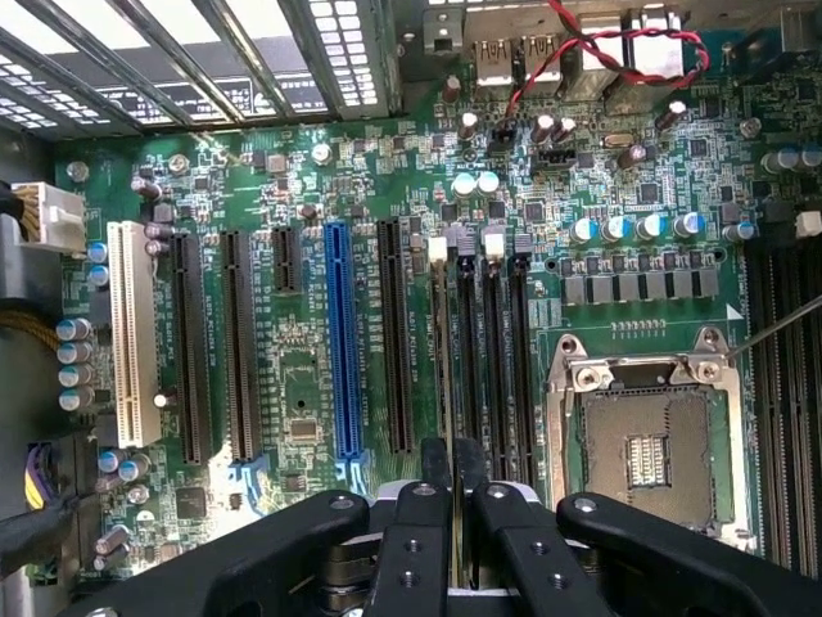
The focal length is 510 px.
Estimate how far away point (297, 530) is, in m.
0.093
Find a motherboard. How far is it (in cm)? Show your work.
Position in the image: (315, 298)
Edges: (90, 330), (748, 304)
Size in the image = √((748 - 90)² + (330 - 304)²) = 659 px
Actual size ≈ 26.5 cm
Depth = focal length × actual size / size in the image = 510 × 26.5 / 659 = 20.5 cm
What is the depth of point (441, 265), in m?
0.190
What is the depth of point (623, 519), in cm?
9.7
